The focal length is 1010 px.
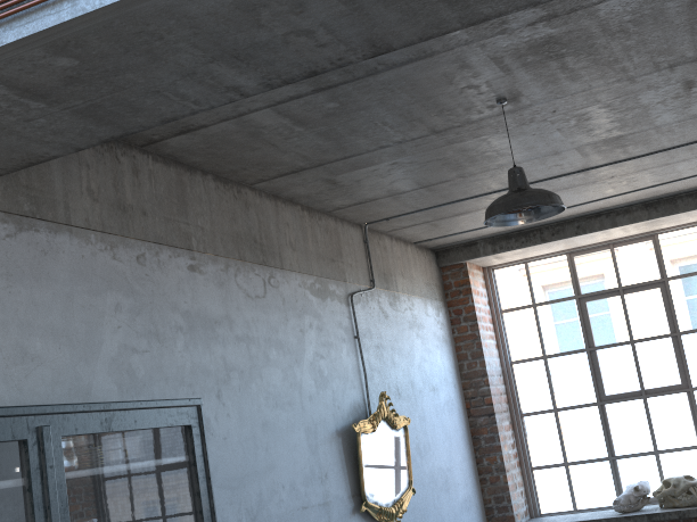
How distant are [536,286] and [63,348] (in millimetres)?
7641

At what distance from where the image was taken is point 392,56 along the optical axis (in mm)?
5275

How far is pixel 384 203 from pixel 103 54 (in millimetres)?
5270

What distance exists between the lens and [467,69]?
5.68 meters

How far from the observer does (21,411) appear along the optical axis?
12.2ft

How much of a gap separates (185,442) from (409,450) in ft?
14.4

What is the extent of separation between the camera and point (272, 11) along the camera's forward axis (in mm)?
3380

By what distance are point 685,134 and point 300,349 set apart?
11.3ft

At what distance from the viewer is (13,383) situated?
15.1ft

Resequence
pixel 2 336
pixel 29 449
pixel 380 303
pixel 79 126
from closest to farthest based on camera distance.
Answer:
pixel 29 449
pixel 79 126
pixel 2 336
pixel 380 303

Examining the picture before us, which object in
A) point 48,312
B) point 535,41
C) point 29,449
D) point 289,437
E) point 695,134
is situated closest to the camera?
point 29,449

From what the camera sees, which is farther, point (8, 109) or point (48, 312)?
point (48, 312)

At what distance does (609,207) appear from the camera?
1050 cm

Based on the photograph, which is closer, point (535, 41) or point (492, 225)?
point (535, 41)

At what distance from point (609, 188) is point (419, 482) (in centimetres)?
325

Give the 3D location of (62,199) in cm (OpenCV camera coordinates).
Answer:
(-150, -32, 523)

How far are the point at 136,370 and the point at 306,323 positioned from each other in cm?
238

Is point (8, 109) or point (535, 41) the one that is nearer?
point (8, 109)

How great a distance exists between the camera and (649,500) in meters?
11.0

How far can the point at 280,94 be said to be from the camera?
219 inches

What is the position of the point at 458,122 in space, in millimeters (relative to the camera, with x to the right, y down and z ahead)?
(717, -910, 6642)

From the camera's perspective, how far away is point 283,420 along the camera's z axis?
702 cm

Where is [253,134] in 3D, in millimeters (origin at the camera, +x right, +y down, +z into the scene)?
(-586, -778, 6182)
